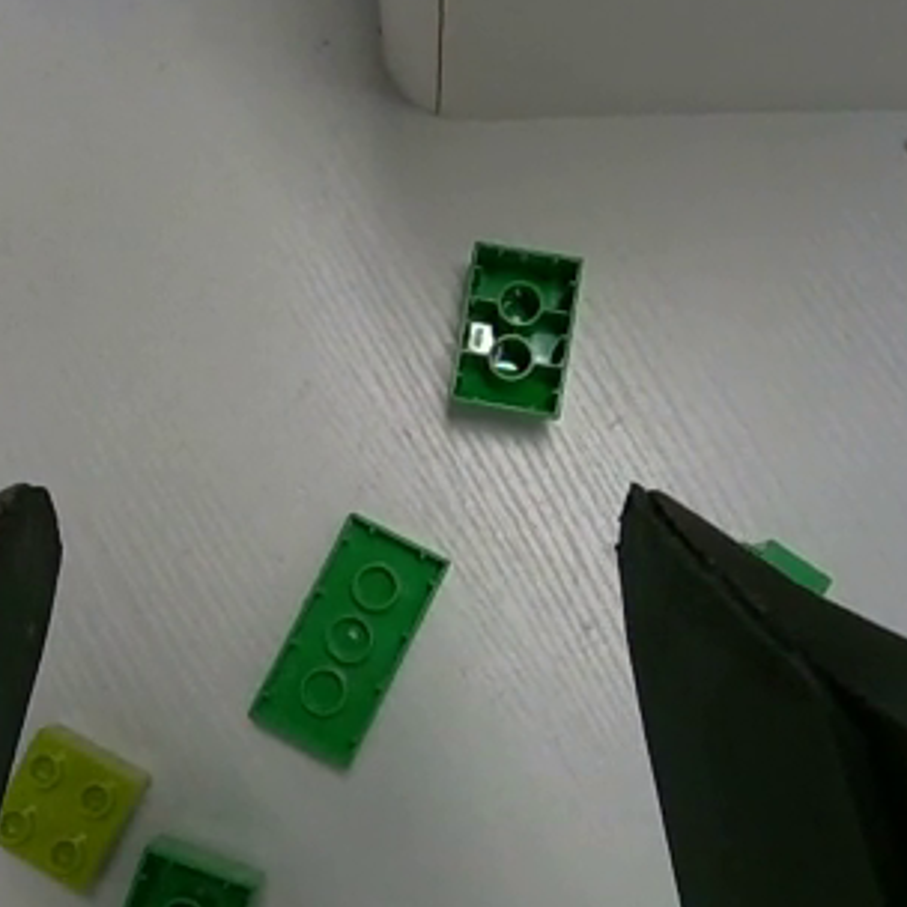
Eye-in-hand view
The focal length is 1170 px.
(1) Reading the picture like a line of English text, which of the dark green lego seen at (520, 293) or the green brick seen at (329, 681) would you reach last?
Solution: the dark green lego
(2) If I'm facing the camera, should I look to my right or left of the lime brick seen at (70, 804) to find the dark green lego seen at (520, 293)?
Solution: left
(3) A cursor meant for the lime brick seen at (70, 804) was placed on the green brick seen at (329, 681) by mistake. Which direction, as seen in this photo, corrects it: left or right?
Solution: left
